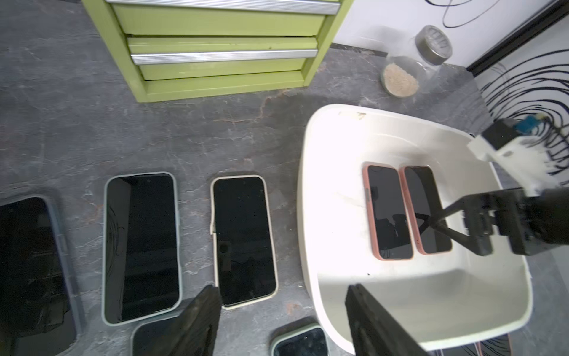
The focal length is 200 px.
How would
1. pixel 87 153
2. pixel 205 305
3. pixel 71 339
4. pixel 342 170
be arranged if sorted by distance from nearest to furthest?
pixel 205 305
pixel 71 339
pixel 87 153
pixel 342 170

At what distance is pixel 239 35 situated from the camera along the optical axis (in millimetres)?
253

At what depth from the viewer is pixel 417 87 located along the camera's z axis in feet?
1.31

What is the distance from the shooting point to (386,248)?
31.2cm

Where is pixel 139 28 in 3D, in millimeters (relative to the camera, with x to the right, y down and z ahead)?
(-149, -147, 206)

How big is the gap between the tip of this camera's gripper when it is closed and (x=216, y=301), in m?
0.03

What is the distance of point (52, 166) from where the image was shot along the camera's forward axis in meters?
0.23

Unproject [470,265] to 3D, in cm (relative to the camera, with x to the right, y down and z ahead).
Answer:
(32.9, 13.9, 34.6)

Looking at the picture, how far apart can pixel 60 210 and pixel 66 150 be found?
2.67 inches

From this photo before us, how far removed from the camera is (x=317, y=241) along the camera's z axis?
0.29m

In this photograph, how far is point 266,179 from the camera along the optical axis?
0.30 meters

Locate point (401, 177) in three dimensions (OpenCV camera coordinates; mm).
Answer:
(222, -5, 372)

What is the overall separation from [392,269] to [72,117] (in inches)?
19.25

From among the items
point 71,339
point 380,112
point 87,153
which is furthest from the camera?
point 380,112

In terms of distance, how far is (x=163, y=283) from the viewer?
0.22m

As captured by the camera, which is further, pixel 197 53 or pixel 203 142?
pixel 203 142

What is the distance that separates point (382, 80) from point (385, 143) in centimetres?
15.8

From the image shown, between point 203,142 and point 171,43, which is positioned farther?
point 203,142

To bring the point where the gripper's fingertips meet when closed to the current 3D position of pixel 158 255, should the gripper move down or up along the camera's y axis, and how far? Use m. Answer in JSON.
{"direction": "down", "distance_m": 0.030}

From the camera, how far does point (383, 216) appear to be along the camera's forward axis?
32.7 centimetres

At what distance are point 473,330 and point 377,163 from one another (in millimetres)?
242

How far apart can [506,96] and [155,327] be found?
0.91m

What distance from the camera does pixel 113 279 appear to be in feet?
0.69

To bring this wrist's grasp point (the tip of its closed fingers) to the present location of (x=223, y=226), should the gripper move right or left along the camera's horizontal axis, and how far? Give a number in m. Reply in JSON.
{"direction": "left", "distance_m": 0.076}

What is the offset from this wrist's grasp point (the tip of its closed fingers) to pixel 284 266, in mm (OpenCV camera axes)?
(3, 60, 176)

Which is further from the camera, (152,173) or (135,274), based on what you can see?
(152,173)

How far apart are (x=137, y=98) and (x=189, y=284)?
236 millimetres
